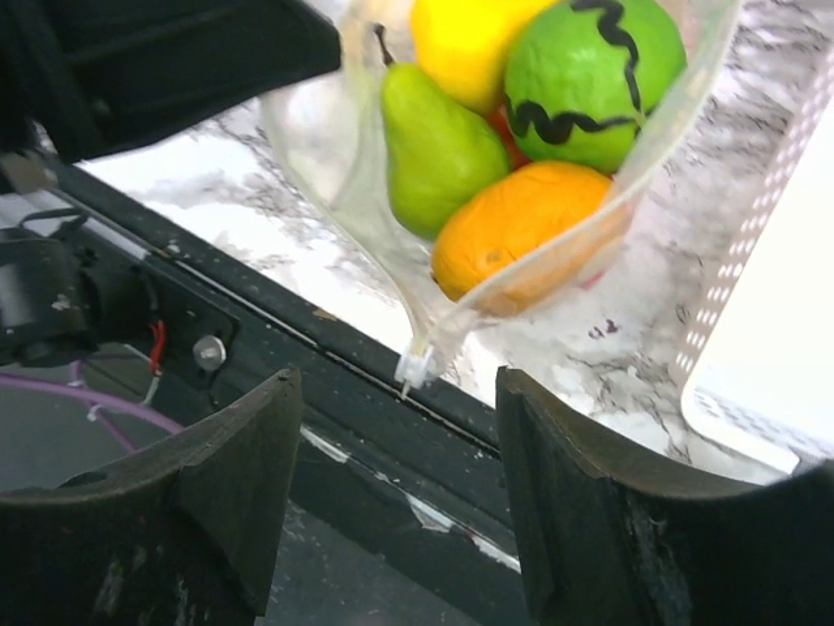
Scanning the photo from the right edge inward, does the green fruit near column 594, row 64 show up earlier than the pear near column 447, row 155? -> yes
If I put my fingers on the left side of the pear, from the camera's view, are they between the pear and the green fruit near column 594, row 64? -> no
